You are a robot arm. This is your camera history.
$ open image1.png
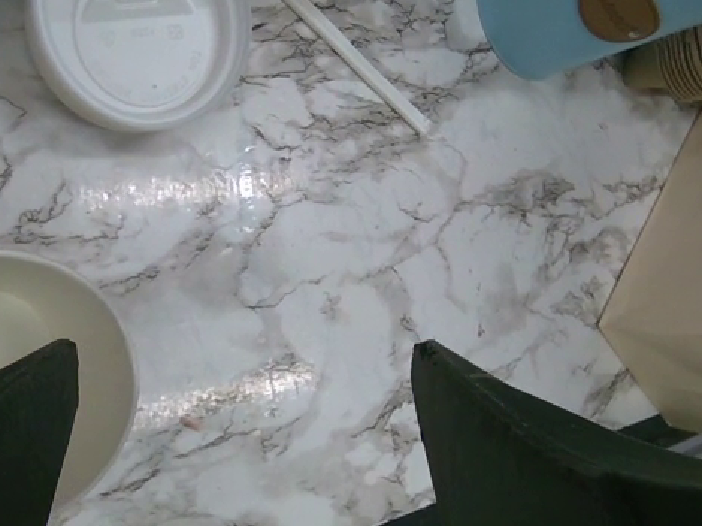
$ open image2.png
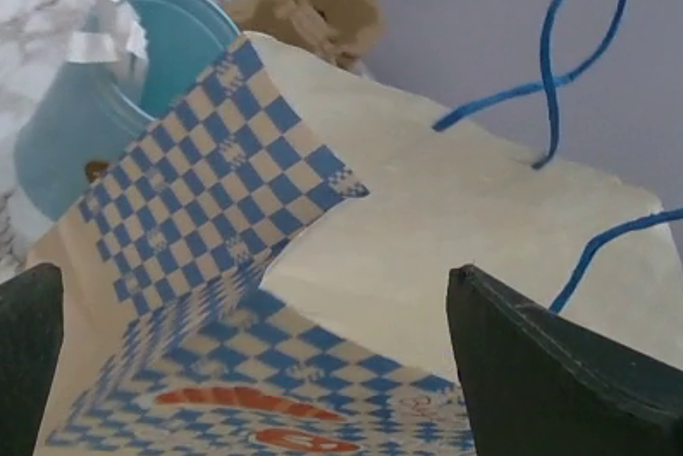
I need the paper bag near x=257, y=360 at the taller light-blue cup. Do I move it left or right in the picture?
left
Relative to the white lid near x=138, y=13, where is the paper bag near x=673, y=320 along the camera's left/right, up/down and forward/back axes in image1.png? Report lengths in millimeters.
360 right, 144 down, 185 forward
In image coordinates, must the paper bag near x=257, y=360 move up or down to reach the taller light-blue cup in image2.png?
up
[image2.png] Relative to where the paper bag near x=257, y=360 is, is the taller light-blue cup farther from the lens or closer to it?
farther
